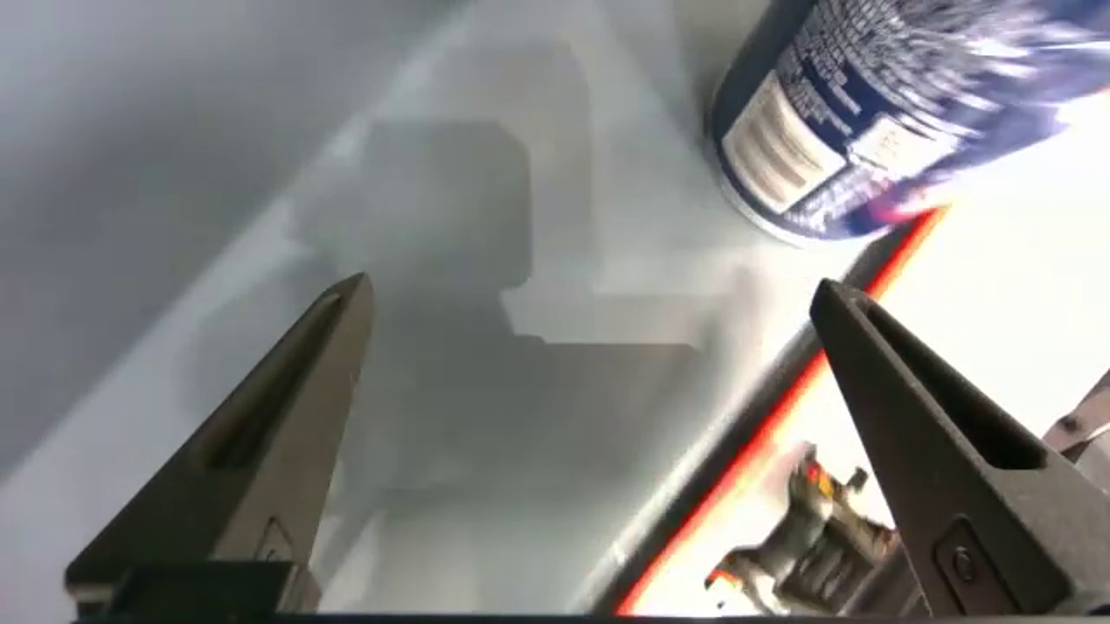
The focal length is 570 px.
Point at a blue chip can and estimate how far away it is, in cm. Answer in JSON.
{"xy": [883, 113], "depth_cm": 10.0}
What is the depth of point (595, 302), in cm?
16.5
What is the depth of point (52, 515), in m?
0.16
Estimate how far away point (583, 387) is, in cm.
16.2
